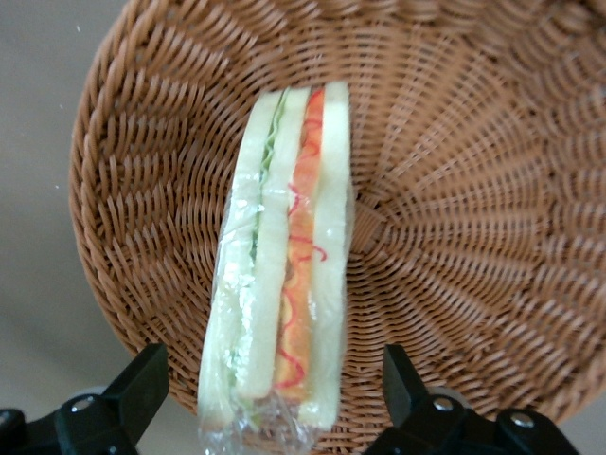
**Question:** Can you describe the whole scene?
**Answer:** Seen from above, a round woven brown basket sits on a plain grey surface and fills most of the view. A long sandwich of white bread with green and orange fillings lies inside it in clear wrapping. The two black fingers of a gripper reach in from the bottom corners.

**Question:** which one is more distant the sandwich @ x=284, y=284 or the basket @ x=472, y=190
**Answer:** basket

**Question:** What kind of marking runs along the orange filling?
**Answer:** A thin, wavy red line squiggles along it.

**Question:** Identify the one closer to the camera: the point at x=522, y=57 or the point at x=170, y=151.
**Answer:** point at x=522, y=57

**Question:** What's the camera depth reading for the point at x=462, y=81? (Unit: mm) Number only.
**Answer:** 186

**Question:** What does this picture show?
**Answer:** A plastic-wrapped sandwich lies in a round brown wicker basket, with two black gripper fingers at the bottom of the view.

